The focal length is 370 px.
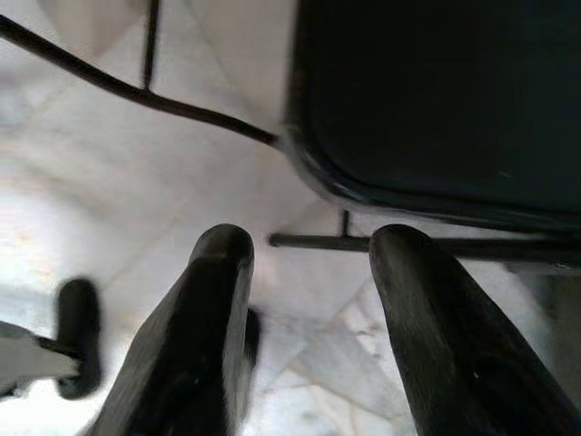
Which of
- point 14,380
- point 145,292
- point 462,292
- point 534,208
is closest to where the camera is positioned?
point 462,292

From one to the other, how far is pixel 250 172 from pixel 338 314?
294 millimetres

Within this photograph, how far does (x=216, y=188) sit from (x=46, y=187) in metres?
0.299

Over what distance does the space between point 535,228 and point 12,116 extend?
0.796 meters

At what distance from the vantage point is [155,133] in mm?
646

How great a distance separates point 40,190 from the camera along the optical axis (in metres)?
0.640

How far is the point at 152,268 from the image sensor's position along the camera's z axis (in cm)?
63.4

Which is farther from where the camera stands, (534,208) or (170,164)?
(170,164)

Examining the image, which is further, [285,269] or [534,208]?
[285,269]

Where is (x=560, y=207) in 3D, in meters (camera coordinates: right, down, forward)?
(0.191, -0.005, 0.258)

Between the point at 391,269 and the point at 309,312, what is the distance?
57.4 cm

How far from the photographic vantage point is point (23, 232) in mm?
636

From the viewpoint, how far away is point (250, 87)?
0.655m

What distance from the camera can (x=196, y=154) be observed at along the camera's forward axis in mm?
646

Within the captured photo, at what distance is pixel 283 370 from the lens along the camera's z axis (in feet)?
2.074

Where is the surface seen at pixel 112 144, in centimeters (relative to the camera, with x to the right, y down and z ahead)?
(-31.6, -12.4, 64.4)

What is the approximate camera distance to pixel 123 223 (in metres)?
0.637
